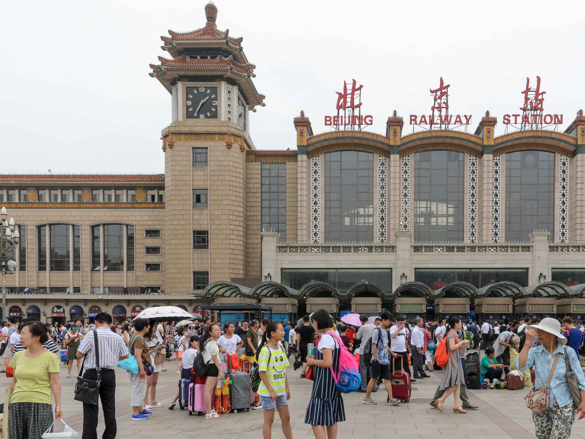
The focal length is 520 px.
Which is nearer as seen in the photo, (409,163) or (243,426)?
(243,426)

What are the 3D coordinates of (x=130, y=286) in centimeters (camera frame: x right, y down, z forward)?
(-1537, 633, 4935)

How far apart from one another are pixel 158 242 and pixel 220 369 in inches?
1600

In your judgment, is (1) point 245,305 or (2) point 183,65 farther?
(2) point 183,65

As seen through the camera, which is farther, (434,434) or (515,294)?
(515,294)

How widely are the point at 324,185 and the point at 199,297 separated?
50.9 ft

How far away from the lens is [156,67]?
4626 cm

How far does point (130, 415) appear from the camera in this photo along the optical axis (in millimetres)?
10774

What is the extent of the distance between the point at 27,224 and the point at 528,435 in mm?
50403

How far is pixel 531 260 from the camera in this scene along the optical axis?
40787 mm

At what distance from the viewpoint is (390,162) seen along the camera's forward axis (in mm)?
46752

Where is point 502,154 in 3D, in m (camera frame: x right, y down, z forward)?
(18.98, -5.88, 46.57)

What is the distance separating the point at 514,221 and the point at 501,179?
12.9ft

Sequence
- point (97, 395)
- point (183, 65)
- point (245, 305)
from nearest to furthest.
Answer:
point (97, 395), point (245, 305), point (183, 65)

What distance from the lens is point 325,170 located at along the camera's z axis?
4783 centimetres

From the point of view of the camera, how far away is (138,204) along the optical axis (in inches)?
1958

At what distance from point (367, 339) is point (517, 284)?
28695 mm

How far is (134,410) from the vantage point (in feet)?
33.8

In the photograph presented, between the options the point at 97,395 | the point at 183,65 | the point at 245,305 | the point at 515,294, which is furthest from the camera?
the point at 183,65

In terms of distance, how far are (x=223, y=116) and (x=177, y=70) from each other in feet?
17.9

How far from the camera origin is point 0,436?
20.4 feet

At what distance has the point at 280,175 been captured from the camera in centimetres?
4881

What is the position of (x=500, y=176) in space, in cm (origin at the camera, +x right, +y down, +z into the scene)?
(1869, -389, 4629)
